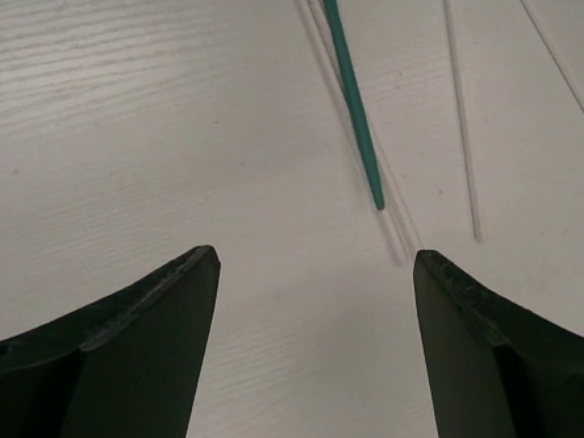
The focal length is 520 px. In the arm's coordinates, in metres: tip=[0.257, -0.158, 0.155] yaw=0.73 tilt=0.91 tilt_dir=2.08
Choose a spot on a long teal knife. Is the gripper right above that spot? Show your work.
Long teal knife: pixel (340, 34)
Going straight down, the gripper lands at: (256, 229)
Gap right in the picture: about 0.046 m
Gap up in the picture: about 0.109 m
Picture right, in the arm's axes = (cos(yaw), sin(yaw)) = (cos(0.73), sin(0.73)) = (0.745, 0.667)
Picture up, in the arm's axes = (-sin(yaw), cos(yaw)) = (-0.667, 0.745)
Move = gap right * picture right + gap up * picture up = 0.046 * (0.745, 0.667) + 0.109 * (-0.667, 0.745) = (-0.038, 0.112) m
New position = tip + move = (0.257, -0.158) + (-0.038, 0.112) = (0.219, -0.046) m
Distance to move = sqrt((-0.038)^2 + 0.112^2) = 0.118 m
Lined up (within 0.02 m)? 0.118 >= 0.02, so no
